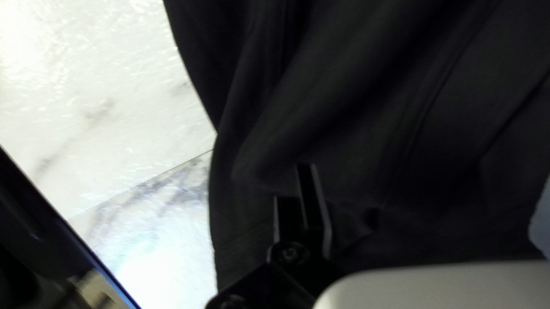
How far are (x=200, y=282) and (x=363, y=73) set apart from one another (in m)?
0.215

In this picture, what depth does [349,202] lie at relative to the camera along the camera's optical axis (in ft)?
0.654

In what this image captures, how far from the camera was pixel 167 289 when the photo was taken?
0.330 m

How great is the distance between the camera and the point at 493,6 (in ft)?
0.509

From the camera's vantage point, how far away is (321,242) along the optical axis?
10.9 centimetres

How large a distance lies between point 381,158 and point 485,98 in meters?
0.046

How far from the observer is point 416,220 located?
8.20 inches

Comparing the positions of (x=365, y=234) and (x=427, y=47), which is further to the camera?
(x=365, y=234)

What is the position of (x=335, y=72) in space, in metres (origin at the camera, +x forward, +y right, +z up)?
(0.173, 0.025, 0.033)

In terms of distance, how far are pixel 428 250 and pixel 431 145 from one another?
0.071 meters

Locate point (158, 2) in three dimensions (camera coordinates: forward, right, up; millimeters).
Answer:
(215, -60, 78)

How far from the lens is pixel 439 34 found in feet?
0.537

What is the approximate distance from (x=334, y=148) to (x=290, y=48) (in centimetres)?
5.0

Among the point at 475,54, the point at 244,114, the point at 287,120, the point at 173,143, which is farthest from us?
the point at 173,143

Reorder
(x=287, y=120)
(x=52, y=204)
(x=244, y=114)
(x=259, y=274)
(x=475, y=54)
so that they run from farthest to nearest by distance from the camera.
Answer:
1. (x=52, y=204)
2. (x=244, y=114)
3. (x=287, y=120)
4. (x=475, y=54)
5. (x=259, y=274)

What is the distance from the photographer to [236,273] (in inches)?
9.49

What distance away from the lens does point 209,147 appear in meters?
0.249

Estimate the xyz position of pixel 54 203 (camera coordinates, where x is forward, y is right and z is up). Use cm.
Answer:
(32.3, -17.6, -3.9)

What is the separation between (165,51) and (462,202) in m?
0.171

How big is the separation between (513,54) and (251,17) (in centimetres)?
11.0

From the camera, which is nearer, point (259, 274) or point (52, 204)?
point (259, 274)

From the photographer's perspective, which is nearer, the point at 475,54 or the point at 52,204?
the point at 475,54

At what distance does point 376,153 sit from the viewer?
0.184 metres
